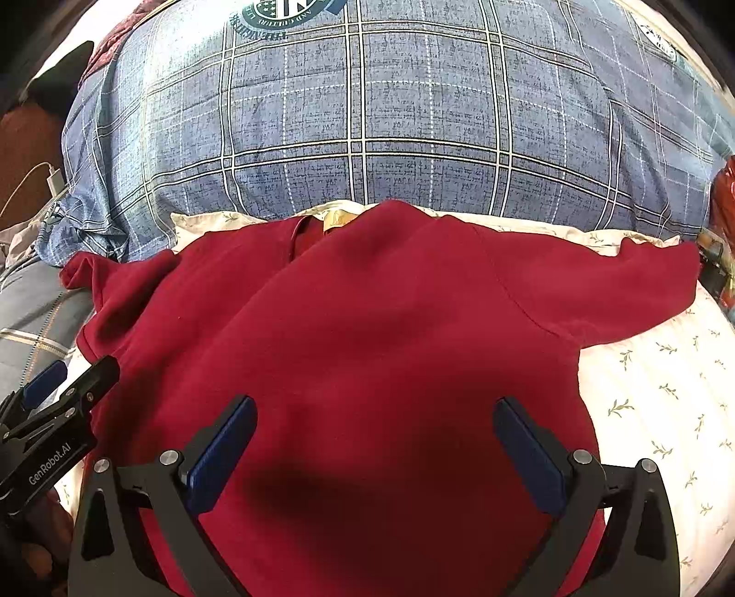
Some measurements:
Now find how far the point at (496, 173) is from the point at (507, 383). In millimeters, please. Close to 228mm.
Which is the far one, the point at (496, 173) or the point at (199, 376)? Probably the point at (496, 173).
Please estimate how far the point at (205, 401) lies from the point at (199, 376). In millimeters, please. Around 17mm.
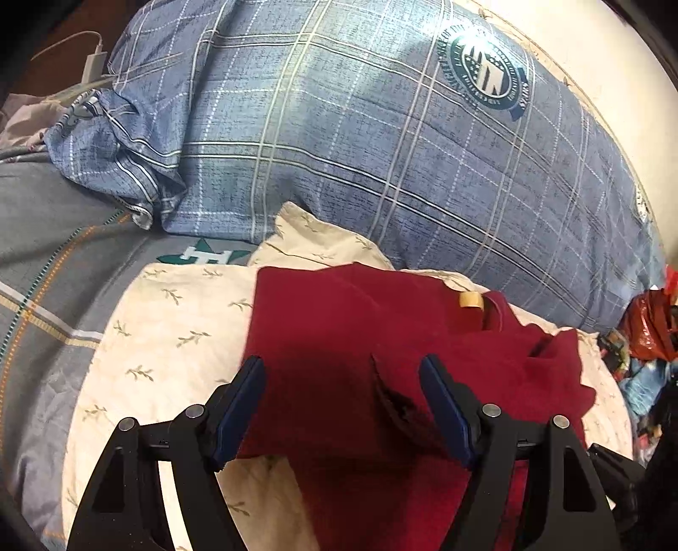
Now find how far the point at (230, 469) is from the point at (231, 298). In millimeters, please. Close to 132mm.
Which is the far one, the point at (257, 205) or the point at (262, 448)? Probably the point at (257, 205).
Please estimate how far the point at (257, 205) lies from the point at (395, 149). In millimeters, please. Around 166mm.
